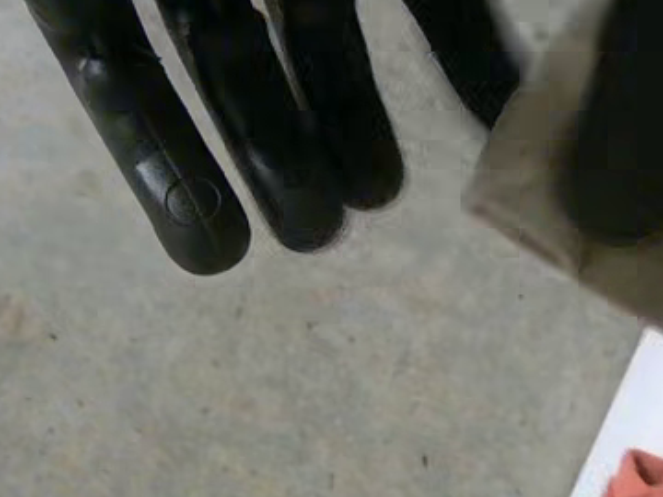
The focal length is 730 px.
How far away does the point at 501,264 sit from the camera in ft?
1.633

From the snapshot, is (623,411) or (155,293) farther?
(155,293)

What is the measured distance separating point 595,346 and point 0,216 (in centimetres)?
43.3

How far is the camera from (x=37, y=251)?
0.539 meters

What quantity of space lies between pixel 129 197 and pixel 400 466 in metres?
0.270

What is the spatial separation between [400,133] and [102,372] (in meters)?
0.270

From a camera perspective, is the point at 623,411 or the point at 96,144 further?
the point at 96,144

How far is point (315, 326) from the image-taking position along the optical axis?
0.509 metres

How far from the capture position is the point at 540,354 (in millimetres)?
488

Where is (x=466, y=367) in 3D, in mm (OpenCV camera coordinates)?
(94, 82, 494)

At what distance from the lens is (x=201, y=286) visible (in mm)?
522

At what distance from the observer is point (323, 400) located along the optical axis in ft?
1.652

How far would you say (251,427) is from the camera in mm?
508

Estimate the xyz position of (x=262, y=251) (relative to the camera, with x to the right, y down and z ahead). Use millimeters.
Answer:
(-48, 2, 519)

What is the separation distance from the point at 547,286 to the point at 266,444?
0.225 m

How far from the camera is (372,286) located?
1.664ft

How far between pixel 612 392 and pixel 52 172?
42.7 cm

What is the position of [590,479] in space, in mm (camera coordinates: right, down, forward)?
(165, 148, 445)

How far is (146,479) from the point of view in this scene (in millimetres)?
513

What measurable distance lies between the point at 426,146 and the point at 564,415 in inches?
8.32
